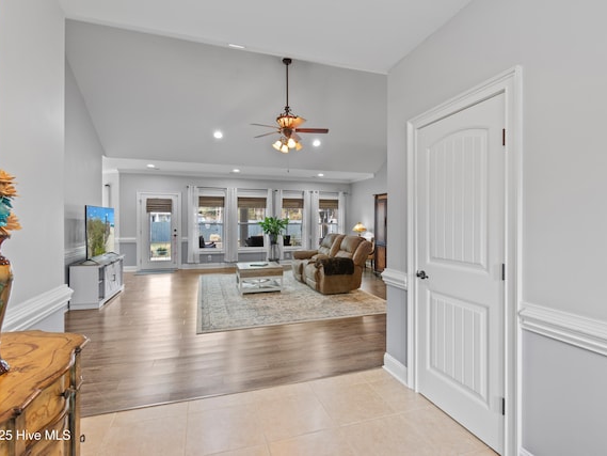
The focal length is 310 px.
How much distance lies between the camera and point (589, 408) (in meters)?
1.31

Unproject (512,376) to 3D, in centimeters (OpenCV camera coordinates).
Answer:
(113, 80, 162)

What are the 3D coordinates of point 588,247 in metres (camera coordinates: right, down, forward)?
(1.25, 0.08, 1.31)

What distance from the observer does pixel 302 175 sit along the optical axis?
29.3 ft

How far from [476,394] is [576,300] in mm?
905

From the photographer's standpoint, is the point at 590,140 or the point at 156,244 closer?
the point at 590,140

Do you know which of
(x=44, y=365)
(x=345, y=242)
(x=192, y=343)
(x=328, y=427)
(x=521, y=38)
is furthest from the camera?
(x=345, y=242)

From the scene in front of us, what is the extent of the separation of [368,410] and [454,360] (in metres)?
0.71

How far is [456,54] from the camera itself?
2000 mm

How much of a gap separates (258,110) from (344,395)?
17.2 ft

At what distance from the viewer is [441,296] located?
2.16 meters

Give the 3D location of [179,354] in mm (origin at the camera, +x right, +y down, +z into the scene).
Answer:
(-1243, 1272, 3165)

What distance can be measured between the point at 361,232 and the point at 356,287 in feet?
10.7

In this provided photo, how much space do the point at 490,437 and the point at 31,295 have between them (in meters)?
2.68

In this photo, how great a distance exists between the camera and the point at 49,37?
1.85 metres

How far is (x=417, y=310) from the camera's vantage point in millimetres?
2397

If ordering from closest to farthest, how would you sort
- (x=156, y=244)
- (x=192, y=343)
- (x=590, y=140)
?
(x=590, y=140) → (x=192, y=343) → (x=156, y=244)

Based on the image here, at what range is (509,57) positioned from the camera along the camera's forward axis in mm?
1642

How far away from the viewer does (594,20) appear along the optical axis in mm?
1278

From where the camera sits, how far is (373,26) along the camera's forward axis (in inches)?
84.4

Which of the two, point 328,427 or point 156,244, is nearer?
point 328,427

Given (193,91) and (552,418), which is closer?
(552,418)

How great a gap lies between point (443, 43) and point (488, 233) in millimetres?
1359
